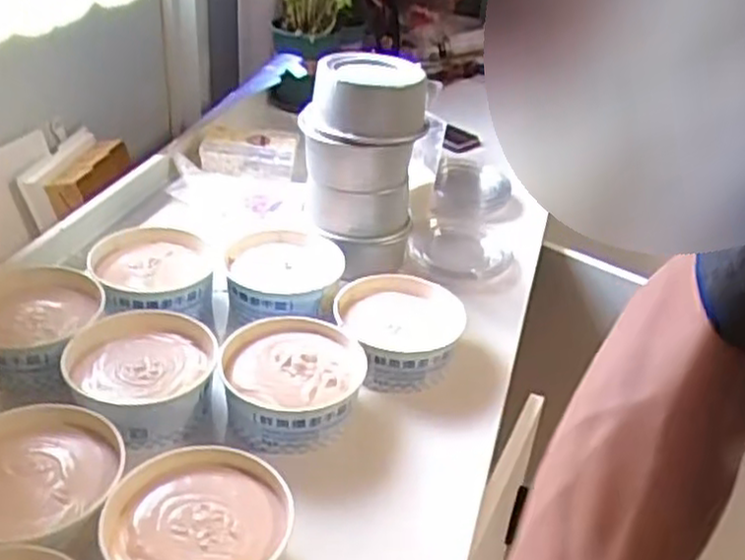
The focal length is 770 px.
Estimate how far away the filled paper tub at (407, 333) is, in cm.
95.6
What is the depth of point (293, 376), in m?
0.82
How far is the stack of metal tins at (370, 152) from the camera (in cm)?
106.9
